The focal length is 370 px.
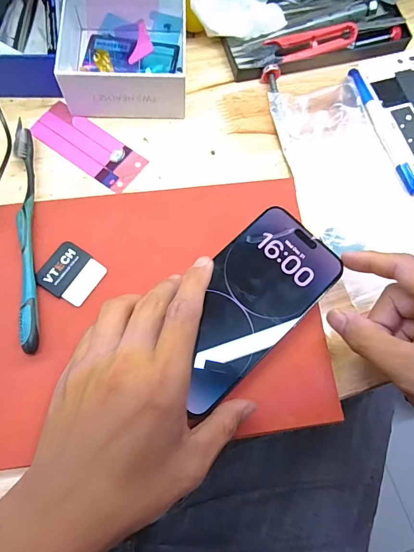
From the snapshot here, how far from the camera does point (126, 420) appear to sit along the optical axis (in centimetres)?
17.7

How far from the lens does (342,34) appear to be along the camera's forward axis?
341 millimetres

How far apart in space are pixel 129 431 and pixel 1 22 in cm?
37.8

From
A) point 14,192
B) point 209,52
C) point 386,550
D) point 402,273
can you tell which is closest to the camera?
point 402,273

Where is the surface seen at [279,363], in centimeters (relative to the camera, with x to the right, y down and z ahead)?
(5.3, 6.4, 26.9)

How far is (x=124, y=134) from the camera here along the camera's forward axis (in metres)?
0.326

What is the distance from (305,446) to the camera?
16.05 inches

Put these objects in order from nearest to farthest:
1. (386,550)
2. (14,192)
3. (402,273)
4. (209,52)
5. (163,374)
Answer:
(163,374) → (402,273) → (14,192) → (209,52) → (386,550)

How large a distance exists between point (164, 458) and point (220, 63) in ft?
1.123

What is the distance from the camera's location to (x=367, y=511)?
0.392 metres

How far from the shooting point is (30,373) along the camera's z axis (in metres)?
0.256

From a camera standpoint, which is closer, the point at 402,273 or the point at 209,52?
the point at 402,273

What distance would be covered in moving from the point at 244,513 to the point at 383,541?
2.379ft

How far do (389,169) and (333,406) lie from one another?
20.8 centimetres

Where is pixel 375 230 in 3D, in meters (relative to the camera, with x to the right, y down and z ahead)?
(0.142, -0.038, 0.314)

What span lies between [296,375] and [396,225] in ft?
0.514

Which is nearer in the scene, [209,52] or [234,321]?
[234,321]

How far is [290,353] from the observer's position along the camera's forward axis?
272mm

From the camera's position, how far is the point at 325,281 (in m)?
0.273

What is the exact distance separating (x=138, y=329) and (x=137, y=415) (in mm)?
49

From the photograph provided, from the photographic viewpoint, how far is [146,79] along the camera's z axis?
30.1 cm

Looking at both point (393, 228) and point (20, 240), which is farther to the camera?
point (393, 228)

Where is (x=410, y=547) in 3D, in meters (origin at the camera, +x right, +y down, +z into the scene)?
(0.479, 0.639, 0.847)
